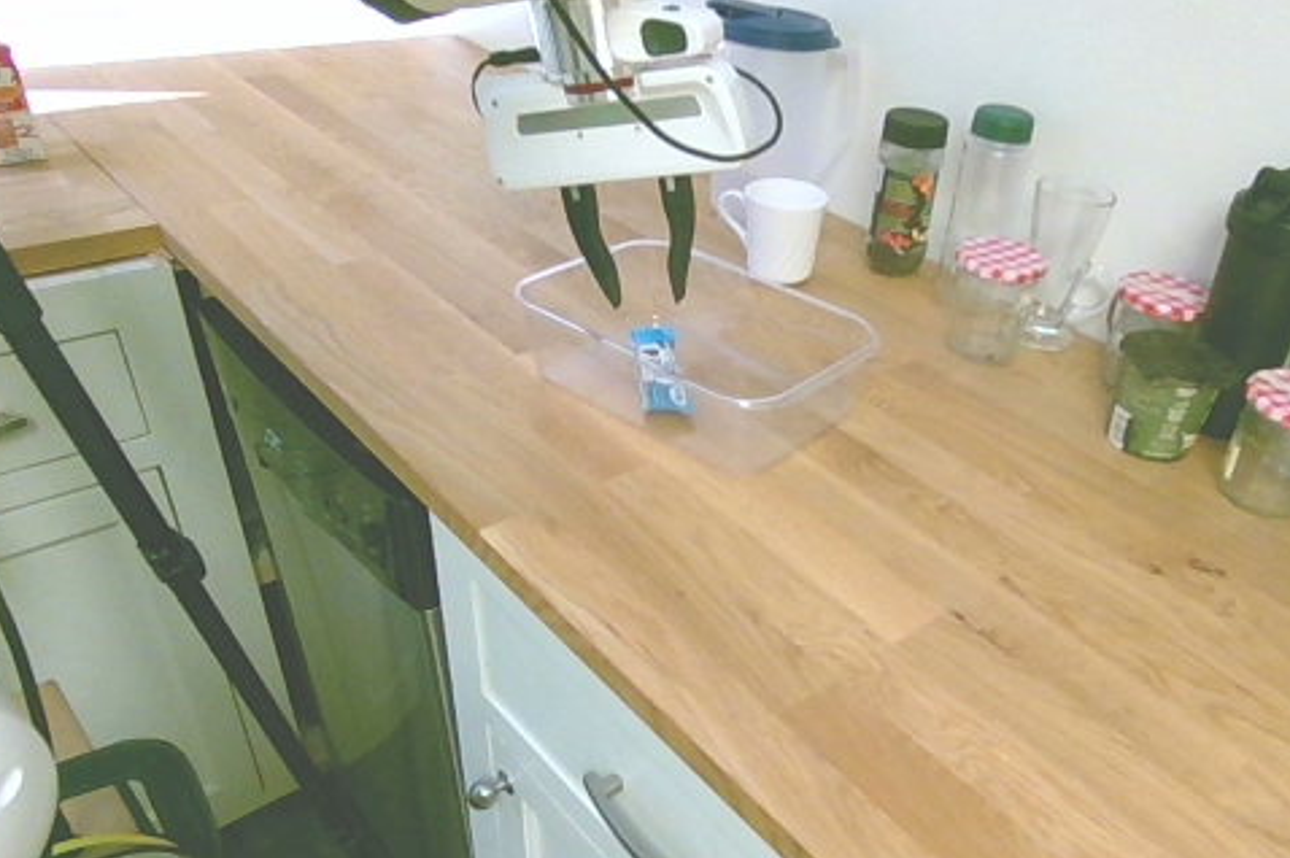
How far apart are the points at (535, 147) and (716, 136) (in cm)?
13.9
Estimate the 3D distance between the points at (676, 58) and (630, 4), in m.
0.044
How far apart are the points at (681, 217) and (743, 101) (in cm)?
9.4
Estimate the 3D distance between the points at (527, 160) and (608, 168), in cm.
6.3
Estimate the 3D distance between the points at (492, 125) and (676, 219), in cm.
14.9
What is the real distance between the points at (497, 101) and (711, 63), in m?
0.165
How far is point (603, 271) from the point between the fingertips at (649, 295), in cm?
4.1
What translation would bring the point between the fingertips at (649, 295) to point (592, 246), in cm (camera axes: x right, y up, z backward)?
-4.1, 3.2, 2.4
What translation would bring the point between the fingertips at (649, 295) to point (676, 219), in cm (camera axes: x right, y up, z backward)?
2.6, 4.6, 4.8
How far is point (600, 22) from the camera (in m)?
0.702
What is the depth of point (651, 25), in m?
0.703
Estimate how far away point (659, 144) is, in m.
0.758
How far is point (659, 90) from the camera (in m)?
0.741
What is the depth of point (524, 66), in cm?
76.2
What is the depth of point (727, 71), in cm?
73.2
